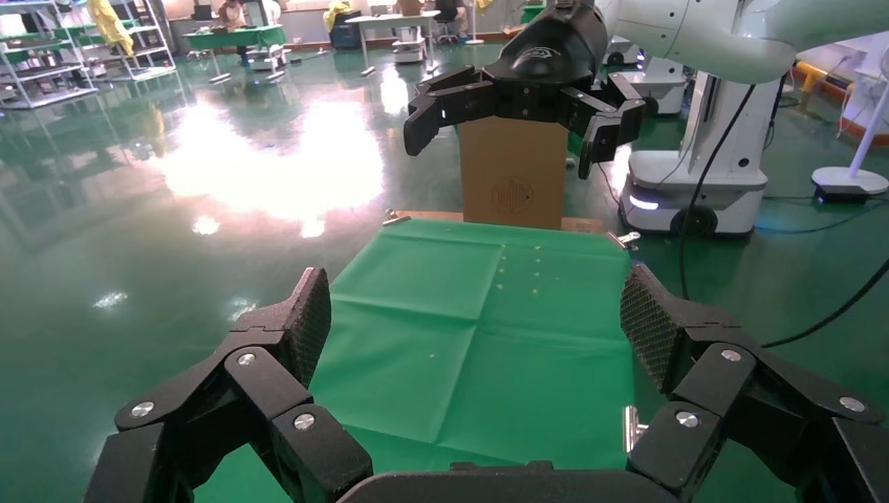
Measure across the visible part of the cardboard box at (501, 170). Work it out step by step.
Physical size ≈ 39.8 cm
Edges: (461, 168), (564, 175)
Apparent size = √((564 − 461)² + (175 − 168)²) = 103 px
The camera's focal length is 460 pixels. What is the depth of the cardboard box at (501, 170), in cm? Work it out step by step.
Distance from the camera = focal length × physical size ÷ apparent size = 460 × 39.8 ÷ 103 = 177.7 cm
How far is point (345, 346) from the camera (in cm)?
79.8
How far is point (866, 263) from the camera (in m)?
2.029
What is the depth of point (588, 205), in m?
2.628
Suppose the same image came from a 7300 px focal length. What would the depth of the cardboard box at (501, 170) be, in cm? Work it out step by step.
Distance from the camera = focal length × physical size ÷ apparent size = 7300 × 39.8 ÷ 103 = 2820.8 cm
